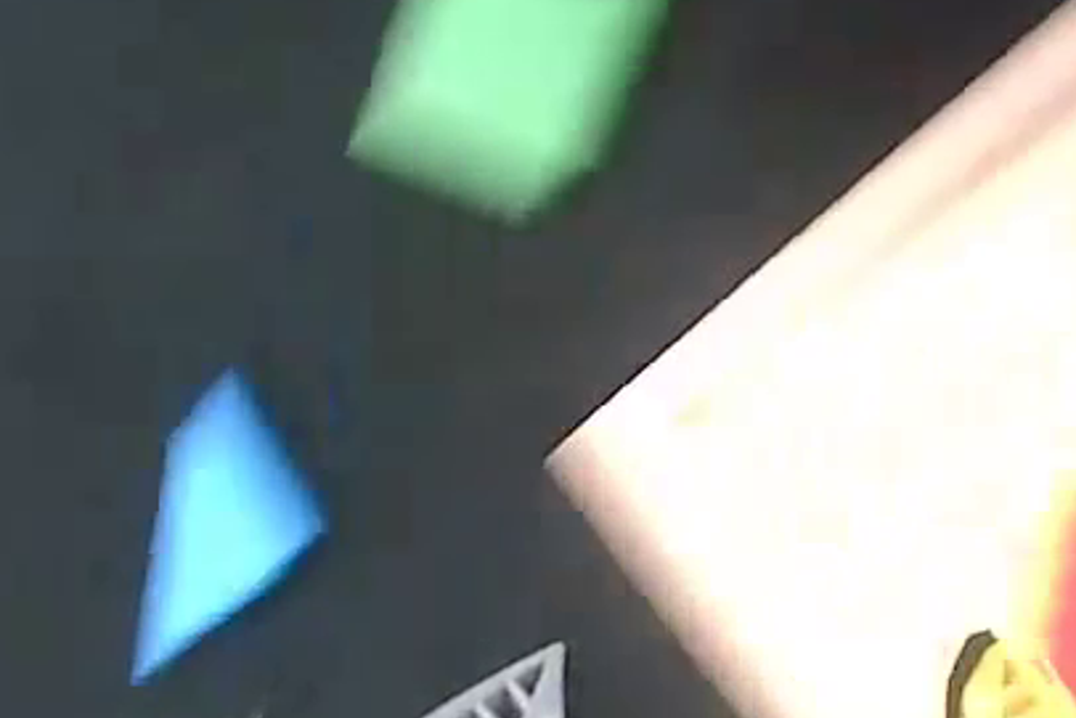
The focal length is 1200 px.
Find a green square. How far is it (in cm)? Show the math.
Location: (515, 49)
Opposite edges: (399, 8), (620, 97)
Size in pixels = √((620 − 399)² + (97 − 8)²) = 238 px
True size ≈ 4.1 cm
Distance = focal length × true size / size in pixels = 1200 × 4.1 / 238 = 20.7 cm
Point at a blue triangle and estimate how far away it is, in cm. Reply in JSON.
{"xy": [223, 520], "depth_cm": 21.7}
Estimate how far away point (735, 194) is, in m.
0.204
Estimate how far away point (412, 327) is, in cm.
21.4
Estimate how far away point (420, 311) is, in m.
0.213
